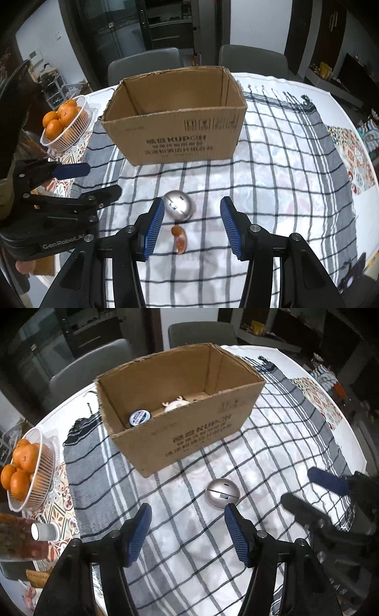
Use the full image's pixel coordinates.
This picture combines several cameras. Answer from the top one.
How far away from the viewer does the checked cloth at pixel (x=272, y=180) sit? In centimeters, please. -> 28.7 cm
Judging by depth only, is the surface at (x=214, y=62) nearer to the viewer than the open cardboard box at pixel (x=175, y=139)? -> no
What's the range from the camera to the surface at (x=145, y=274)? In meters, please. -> 0.210 m
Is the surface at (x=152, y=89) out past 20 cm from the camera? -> yes
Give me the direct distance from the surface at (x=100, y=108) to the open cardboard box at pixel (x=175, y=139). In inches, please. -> 17.8 in
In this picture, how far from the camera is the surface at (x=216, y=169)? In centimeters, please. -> 31.1 cm
